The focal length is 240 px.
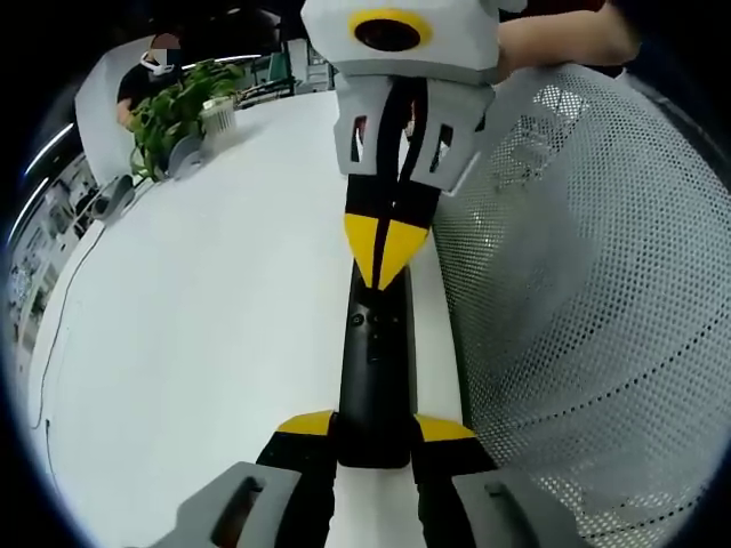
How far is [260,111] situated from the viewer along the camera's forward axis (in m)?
0.744

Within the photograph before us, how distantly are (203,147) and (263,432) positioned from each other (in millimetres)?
602

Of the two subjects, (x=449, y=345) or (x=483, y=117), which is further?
(x=449, y=345)

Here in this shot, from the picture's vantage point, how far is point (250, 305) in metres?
0.167

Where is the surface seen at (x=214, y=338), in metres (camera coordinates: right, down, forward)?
(-0.124, 0.033, 0.150)

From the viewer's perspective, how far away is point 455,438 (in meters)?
0.075

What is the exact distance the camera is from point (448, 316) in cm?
16.4

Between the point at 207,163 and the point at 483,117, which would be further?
the point at 207,163

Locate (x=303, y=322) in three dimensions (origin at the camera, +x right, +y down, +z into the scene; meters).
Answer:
(-0.052, 0.019, 0.160)

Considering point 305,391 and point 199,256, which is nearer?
point 305,391

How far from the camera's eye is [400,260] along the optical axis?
0.130 metres

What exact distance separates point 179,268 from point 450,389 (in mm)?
276

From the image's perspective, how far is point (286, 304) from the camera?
168 millimetres

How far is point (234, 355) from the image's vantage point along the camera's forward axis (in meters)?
0.143

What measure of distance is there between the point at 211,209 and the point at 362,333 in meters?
0.279

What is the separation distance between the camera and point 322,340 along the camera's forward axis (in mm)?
153

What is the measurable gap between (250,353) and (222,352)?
2.5cm
